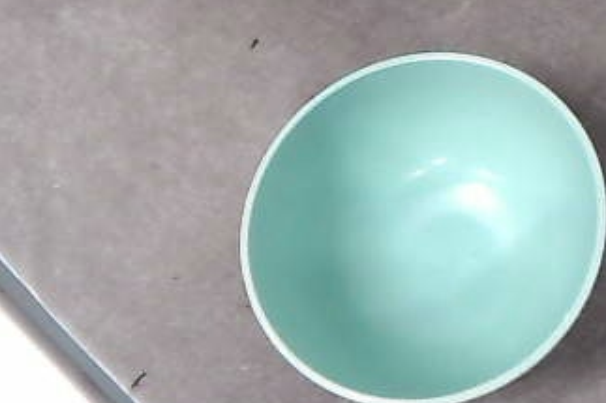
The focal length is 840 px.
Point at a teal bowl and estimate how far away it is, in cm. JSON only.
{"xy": [423, 218], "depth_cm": 32.5}
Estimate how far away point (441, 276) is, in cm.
31.6
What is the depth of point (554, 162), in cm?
28.2
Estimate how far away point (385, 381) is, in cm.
28.5
